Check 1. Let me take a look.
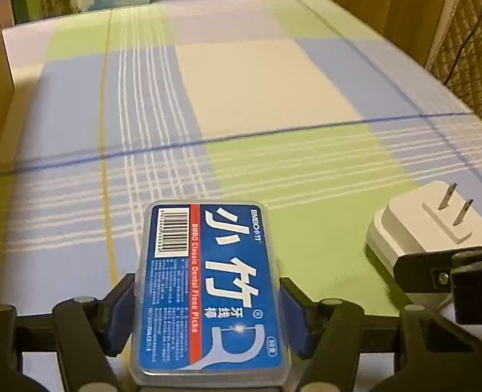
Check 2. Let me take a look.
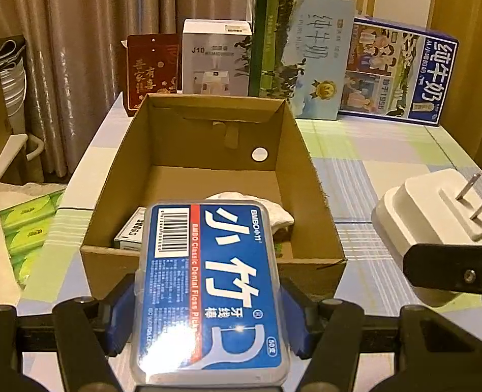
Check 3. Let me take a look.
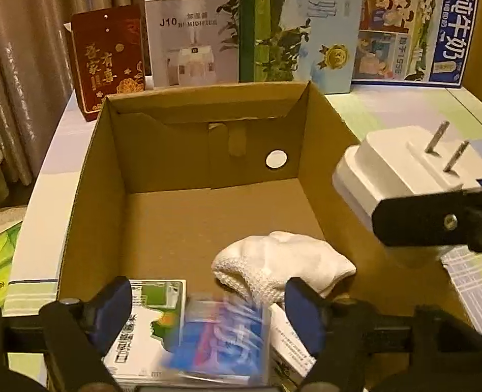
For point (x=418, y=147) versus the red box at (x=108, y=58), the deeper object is the red box at (x=108, y=58).
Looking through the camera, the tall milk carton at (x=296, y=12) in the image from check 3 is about 52 cm away.
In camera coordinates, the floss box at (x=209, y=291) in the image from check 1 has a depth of 12 cm.
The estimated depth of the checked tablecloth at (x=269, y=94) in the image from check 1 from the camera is 34 cm.
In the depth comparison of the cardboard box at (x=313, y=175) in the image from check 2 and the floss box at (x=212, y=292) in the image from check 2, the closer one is the floss box.
